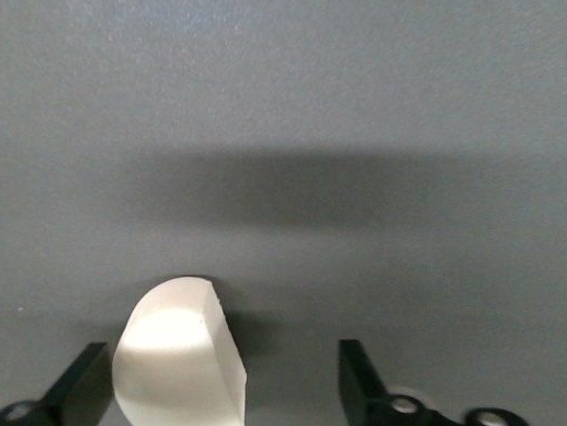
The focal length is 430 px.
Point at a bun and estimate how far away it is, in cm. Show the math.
Location: (179, 383)
Opposite edges: (115, 396), (237, 351)
Span in the image = √((237 − 115)² + (396 − 351)²) = 130 px
Physical span ≈ 4.7 cm
Depth = focal length × physical span / span in the image = 430 × 4.7 / 130 = 15.5 cm
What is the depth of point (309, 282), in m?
0.17
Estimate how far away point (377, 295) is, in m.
0.17
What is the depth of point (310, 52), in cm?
15.0
